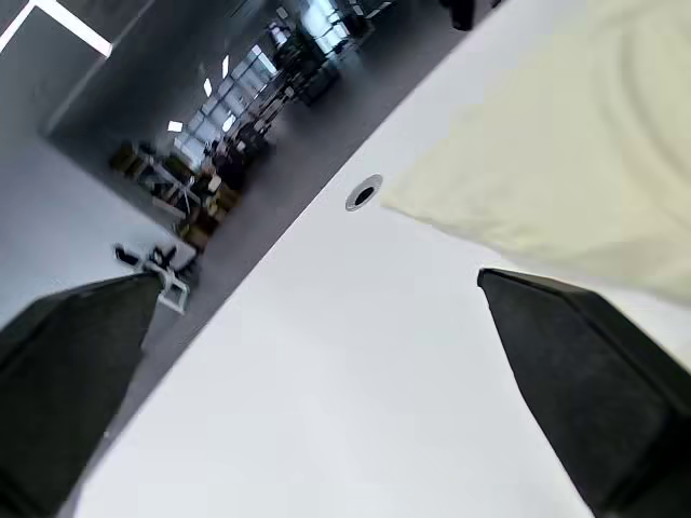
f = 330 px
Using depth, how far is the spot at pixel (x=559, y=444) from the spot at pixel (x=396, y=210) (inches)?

13.5

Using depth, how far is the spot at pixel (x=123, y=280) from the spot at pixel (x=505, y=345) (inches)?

3.9

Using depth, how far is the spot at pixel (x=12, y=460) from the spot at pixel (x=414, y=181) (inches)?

16.3

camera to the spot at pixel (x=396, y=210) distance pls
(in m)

0.393

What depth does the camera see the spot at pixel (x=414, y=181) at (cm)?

41.2

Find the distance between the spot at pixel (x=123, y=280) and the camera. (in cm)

8.2

